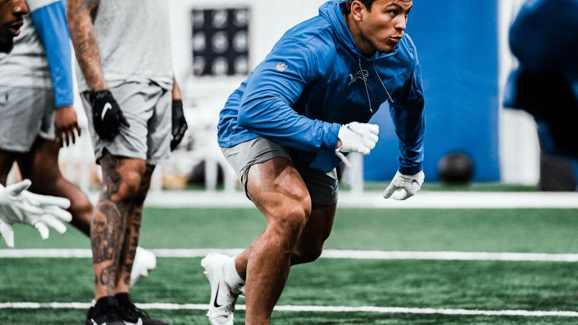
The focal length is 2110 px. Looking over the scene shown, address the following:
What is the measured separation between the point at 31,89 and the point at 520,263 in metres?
4.66

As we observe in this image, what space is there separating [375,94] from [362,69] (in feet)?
0.72

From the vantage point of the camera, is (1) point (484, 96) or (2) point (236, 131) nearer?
(2) point (236, 131)

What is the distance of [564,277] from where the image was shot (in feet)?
38.5

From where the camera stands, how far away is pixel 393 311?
9.51 metres

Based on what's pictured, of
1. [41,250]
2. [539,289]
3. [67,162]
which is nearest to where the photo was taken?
[539,289]

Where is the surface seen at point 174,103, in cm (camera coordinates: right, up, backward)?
(-50, 26, -922)

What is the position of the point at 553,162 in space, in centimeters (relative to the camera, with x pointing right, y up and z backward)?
(356, 0, -2844)

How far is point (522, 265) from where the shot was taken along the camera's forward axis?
506 inches

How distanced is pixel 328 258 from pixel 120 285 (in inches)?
203

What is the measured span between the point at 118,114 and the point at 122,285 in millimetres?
877

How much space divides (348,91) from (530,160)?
27.5 metres

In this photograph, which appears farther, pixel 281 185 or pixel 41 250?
pixel 41 250

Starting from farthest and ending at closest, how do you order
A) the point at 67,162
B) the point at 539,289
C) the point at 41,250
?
1. the point at 67,162
2. the point at 41,250
3. the point at 539,289

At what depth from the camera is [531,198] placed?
26050mm

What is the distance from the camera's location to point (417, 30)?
34266 mm

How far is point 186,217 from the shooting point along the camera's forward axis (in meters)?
21.2

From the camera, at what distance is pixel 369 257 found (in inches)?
554

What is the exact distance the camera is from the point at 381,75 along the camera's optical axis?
279 inches

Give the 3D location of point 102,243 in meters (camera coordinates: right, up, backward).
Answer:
(-0.75, -0.32, -8.47)

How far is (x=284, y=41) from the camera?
6.81m

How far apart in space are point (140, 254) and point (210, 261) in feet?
4.42
